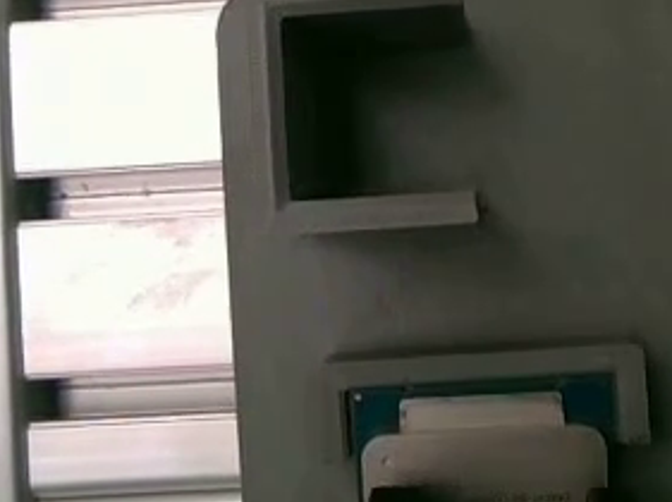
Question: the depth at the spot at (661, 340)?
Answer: About 6.9 in.

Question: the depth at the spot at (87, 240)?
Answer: About 7.7 in.

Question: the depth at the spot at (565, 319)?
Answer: About 7.0 in.

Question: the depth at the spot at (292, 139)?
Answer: About 5.8 in.

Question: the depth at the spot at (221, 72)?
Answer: About 7.3 in.

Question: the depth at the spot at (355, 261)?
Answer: About 7.2 in.

